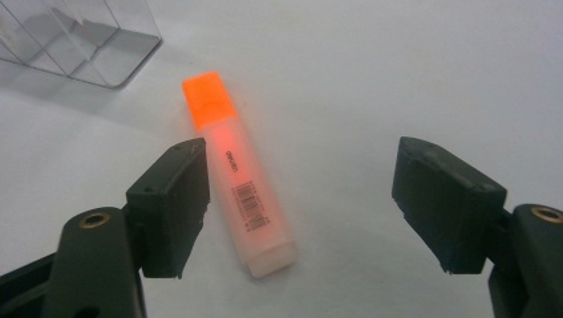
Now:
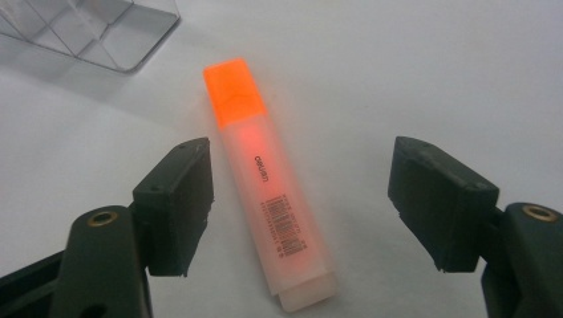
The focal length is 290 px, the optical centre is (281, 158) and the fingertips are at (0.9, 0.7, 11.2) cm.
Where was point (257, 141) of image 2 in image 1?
[228, 139]
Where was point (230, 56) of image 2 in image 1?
[205, 70]
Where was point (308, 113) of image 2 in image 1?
[275, 116]
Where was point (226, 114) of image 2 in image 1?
[202, 118]
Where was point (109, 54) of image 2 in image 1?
[99, 73]
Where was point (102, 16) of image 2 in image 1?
[92, 40]
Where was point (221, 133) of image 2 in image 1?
[198, 133]
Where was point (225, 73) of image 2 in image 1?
[200, 84]
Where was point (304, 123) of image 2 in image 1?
[272, 125]
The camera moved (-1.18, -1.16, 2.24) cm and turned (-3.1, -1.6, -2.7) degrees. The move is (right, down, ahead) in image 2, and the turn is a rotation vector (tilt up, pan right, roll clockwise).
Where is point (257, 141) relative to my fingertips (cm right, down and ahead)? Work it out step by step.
In image 1: (228, 139)
Lens distortion: small
Without the rotation = (228, 139) rotated by (3.1, 1.6, 2.7) degrees = (237, 121)
Disparity in x = 237 - 257 = -20 px
Pixels from centre = 237 - 281 = -44 px
Depth = (focal length * move right - pixels from centre * move ahead) / disparity = (290 * (-1.18) - (-44) * 2.24) / (-20) = (-342.2 - (-98.56)) / (-20) = -243.64 / (-20) = 12.2 cm
Right of the camera = (x - centre x) * depth / focal length = (257 - 281) * 12.2 / 290 = -1.0 cm
Down from the camera = (y - centre y) * depth / focal length = (141 - 158) * 12.2 / 290 = -0.7 cm
From the fingertips = (right, down, depth) - fingertips = (-1.0, -0.7, 12.2) - (0.9, 0.7, 11.2) = (-1.9, -1.4, 1.0) cm
Between the fingers? maybe
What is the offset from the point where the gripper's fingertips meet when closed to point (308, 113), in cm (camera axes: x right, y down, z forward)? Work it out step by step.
In image 1: (275, 116)
Lens distortion: small
Without the rotation = (275, 116) rotated by (3.1, 1.6, 2.7) degrees = (285, 100)
Disparity in x = 285 - 308 = -23 px
Pixels from centre = 285 - 281 = 4 px
Depth = (focal length * move right - pixels from centre * move ahead) / disparity = (290 * (-1.18) - 4 * 2.24) / (-23) = (-342.2 - 8.96) / (-23) = -351.16 / (-23) = 15.3 cm
Right of the camera = (x - centre x) * depth / focal length = (308 - 281) * 15.3 / 290 = 1.4 cm
Down from the camera = (y - centre y) * depth / focal length = (113 - 158) * 15.3 / 290 = -2.4 cm
From the fingertips = (right, down, depth) - fingertips = (1.4, -2.4, 15.3) - (0.9, 0.7, 11.2) = (0.5, -3.1, 4.1) cm
Between the fingers? no
